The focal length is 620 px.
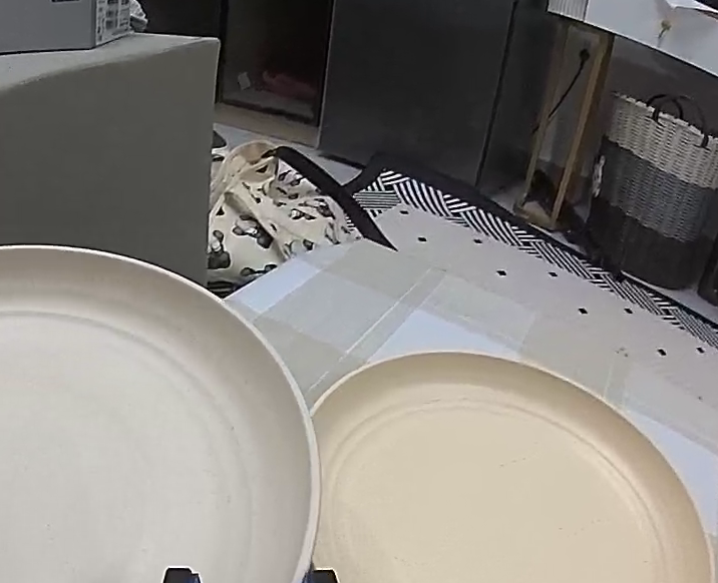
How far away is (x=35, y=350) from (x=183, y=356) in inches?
2.03

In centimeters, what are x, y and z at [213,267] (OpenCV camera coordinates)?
(-23.7, -4.2, 99.8)

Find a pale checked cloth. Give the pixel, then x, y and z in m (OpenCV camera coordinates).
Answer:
(458, 306), at (0.068, 0.008, 0.420)

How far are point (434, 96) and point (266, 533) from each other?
1.577 m

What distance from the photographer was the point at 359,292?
1.354 ft

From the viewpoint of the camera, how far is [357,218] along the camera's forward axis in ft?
4.055

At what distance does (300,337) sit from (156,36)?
32.9 cm

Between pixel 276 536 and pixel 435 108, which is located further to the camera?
pixel 435 108

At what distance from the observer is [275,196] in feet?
3.880

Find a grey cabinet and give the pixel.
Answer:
(17, 165)

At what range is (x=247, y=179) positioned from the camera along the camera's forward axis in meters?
1.125

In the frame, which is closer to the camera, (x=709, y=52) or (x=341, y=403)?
(x=341, y=403)

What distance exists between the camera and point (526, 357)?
1.249 ft

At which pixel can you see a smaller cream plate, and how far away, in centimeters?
(509,538), 25.0 centimeters

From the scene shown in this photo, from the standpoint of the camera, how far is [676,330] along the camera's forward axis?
130.3cm

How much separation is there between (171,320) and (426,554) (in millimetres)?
139

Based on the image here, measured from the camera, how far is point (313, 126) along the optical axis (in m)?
1.897

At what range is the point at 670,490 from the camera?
0.884 feet

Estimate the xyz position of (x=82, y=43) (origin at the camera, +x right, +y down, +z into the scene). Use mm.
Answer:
(-203, -208, 427)

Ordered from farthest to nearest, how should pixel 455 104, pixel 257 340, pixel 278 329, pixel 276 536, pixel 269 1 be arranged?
pixel 269 1
pixel 455 104
pixel 278 329
pixel 257 340
pixel 276 536
